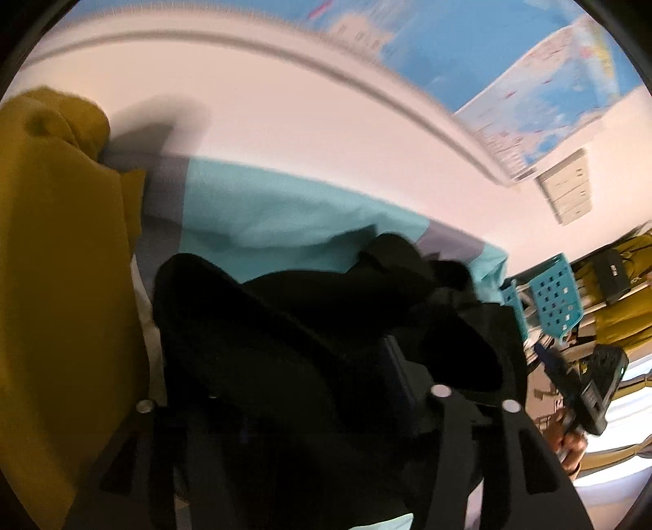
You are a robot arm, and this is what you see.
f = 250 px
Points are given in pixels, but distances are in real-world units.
- the point at (292, 213) / the point at (173, 241) distance: 98 millimeters
- spatial distance the point at (534, 321) to the point at (449, 89): 843 millimeters
- the point at (292, 213) depth estimate: 192 millimeters
- deeper of the point at (225, 186) and the point at (219, 258): The point at (219, 258)
